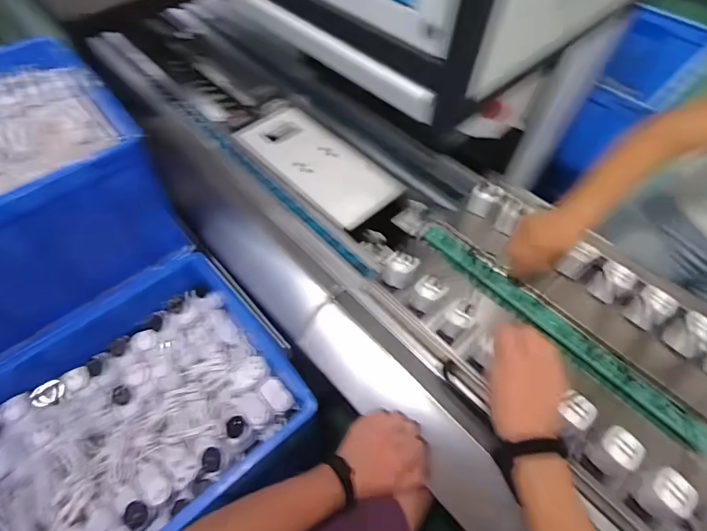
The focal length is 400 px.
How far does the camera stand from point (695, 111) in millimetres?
629

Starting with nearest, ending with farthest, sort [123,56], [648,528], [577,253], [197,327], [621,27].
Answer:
[648,528] < [577,253] < [197,327] < [621,27] < [123,56]

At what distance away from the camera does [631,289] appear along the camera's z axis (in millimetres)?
636

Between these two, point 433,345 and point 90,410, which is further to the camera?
point 90,410

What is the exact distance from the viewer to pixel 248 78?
1.117 m

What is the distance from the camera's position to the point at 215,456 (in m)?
0.663

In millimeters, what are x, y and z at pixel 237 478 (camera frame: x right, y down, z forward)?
(-175, 318, 593)

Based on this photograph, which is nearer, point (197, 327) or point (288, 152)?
point (197, 327)

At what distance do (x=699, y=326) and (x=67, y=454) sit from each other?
99.5 centimetres

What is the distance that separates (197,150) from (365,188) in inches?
14.69

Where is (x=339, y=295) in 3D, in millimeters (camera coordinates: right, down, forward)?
(-25, 50, 682)

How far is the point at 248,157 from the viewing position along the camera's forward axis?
2.876ft

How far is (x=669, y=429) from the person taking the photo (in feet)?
1.879

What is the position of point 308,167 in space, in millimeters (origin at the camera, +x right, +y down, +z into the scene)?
(-104, -225, 897)

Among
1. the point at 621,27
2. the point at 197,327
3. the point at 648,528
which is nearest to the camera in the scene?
the point at 648,528

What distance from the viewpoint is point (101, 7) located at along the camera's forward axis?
0.864 m

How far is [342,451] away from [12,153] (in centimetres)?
69.6

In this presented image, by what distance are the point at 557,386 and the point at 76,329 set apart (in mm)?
810

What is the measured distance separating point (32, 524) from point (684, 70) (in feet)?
5.656

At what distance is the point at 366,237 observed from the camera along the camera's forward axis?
31.07 inches

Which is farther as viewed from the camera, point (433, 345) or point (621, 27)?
point (621, 27)

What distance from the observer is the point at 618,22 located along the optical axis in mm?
849

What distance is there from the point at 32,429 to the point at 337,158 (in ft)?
2.552
